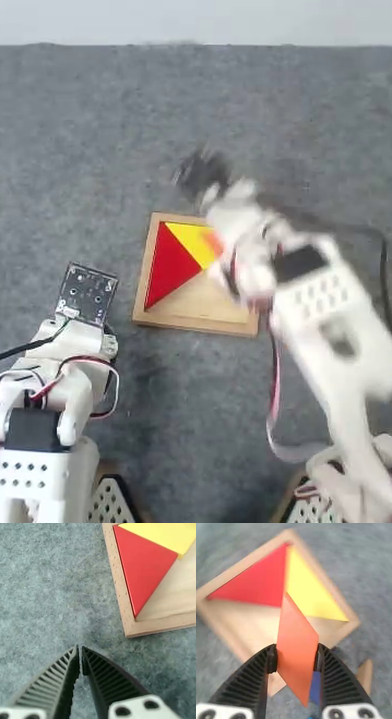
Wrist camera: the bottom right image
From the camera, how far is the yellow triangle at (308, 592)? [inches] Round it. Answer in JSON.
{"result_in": 7}
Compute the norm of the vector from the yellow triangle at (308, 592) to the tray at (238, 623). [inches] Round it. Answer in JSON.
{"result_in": 3}
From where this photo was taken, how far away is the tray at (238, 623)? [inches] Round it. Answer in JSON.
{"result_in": 7}
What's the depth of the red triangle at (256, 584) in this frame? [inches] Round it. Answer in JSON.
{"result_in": 7}
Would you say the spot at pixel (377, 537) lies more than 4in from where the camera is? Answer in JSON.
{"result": true}
